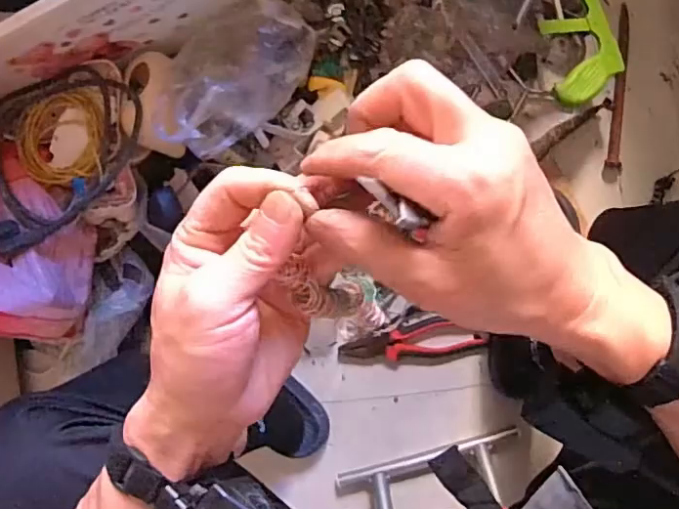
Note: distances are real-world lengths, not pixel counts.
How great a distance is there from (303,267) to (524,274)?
0.10 meters

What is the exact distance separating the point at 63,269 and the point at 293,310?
0.46 m

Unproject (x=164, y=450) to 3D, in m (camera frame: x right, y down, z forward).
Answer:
(-0.085, 0.099, 0.280)

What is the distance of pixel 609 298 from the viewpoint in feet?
0.85

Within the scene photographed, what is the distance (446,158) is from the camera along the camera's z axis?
23.0cm

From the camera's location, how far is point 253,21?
2.320 ft

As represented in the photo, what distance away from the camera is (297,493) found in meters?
0.81

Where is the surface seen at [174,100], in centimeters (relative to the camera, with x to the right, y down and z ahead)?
(-18.2, -16.7, 62.9)

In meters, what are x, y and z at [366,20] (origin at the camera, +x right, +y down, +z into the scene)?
(0.037, -0.305, 0.747)

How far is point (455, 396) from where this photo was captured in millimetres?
802

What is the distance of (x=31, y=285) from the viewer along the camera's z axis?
0.59 metres

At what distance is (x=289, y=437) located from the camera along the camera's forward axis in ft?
2.55

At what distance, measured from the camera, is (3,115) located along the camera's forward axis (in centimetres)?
71.5

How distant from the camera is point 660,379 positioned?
0.849 ft
